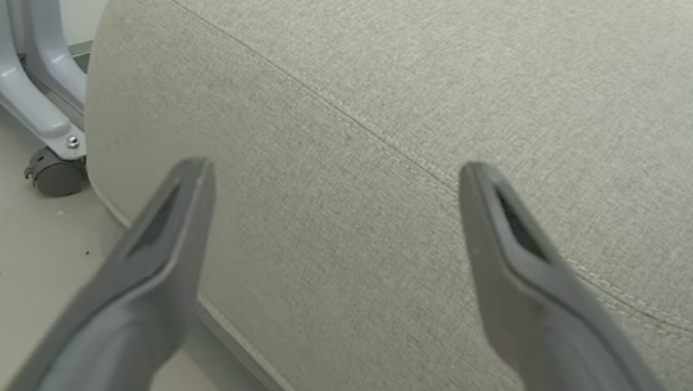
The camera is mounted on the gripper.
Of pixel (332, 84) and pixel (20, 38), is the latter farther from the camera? yes
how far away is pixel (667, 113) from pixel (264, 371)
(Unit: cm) Around 35.7 centimeters, point to point.
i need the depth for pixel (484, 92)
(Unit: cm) I'd estimate 38.8 centimeters.
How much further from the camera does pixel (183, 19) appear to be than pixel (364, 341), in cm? Approximately 5.8 centimeters.
